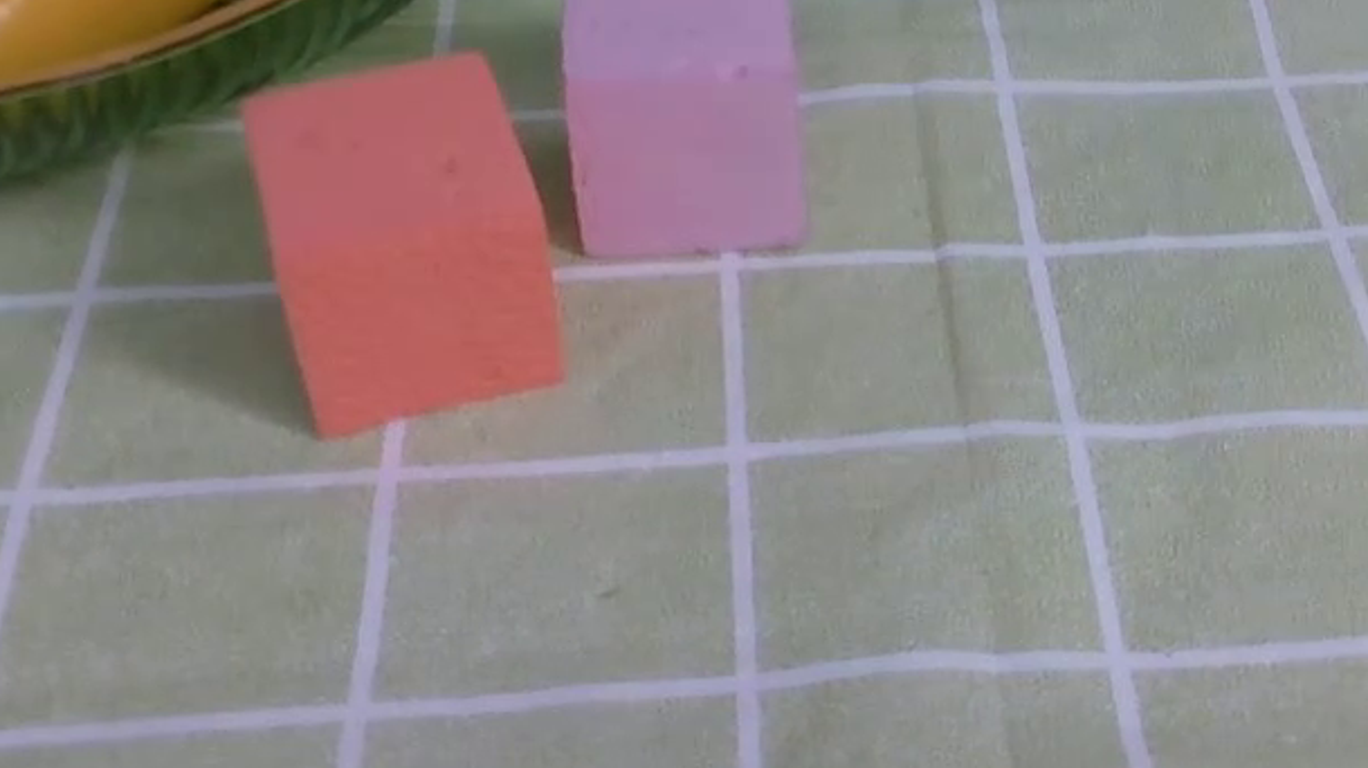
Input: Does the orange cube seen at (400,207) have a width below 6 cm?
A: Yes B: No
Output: A
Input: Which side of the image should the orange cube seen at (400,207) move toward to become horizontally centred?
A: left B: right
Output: B
